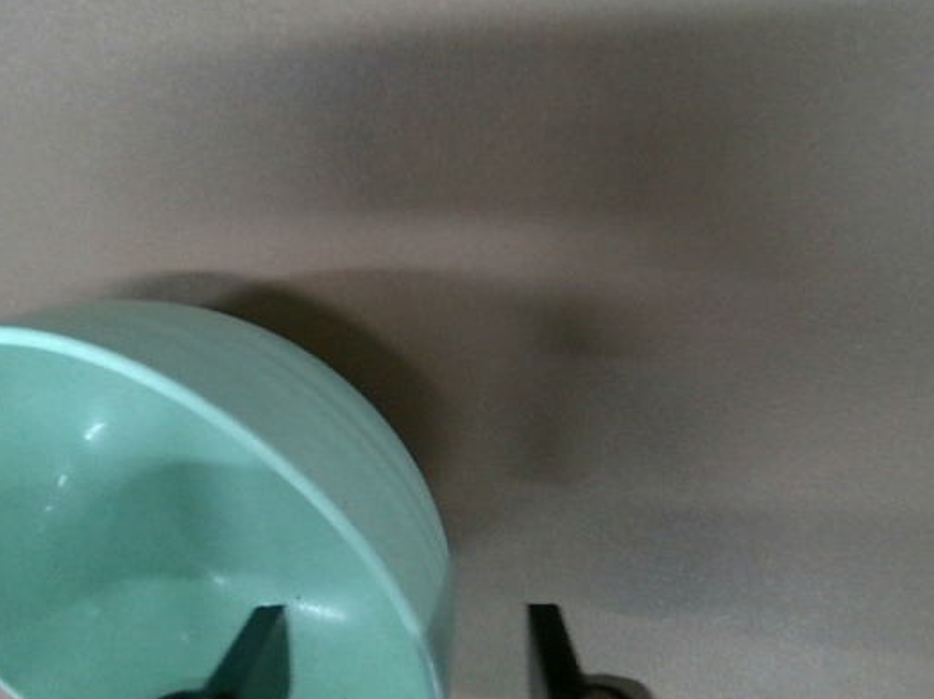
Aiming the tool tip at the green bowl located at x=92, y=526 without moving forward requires 9.0 centimeters left and 1.7 centimeters up.
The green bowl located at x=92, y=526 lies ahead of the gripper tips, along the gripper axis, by 3.2 centimeters.
